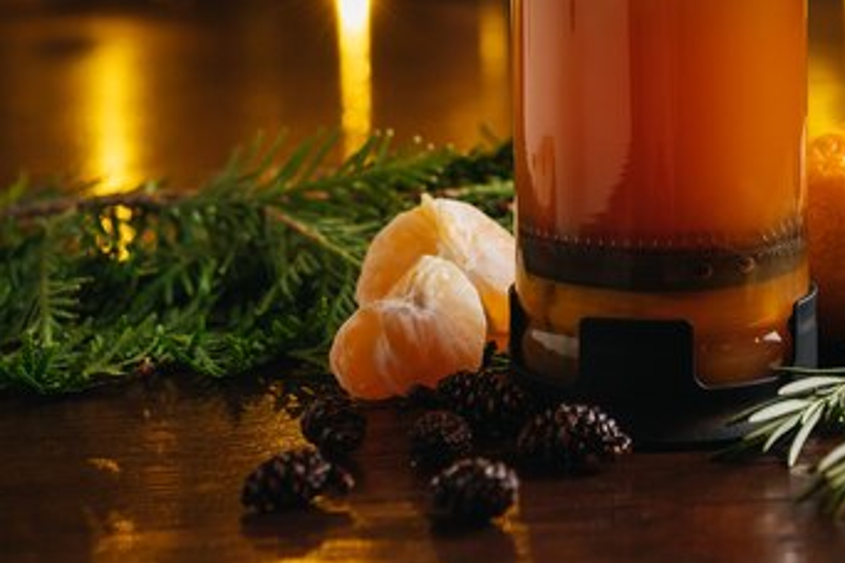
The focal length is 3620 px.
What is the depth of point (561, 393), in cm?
99.4
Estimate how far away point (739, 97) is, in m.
0.98
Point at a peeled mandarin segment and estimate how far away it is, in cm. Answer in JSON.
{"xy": [449, 244], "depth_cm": 106.0}
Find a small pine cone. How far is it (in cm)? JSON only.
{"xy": [571, 440], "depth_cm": 96.3}
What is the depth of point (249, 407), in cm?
104.2
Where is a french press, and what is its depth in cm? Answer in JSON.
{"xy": [690, 83], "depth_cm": 97.5}
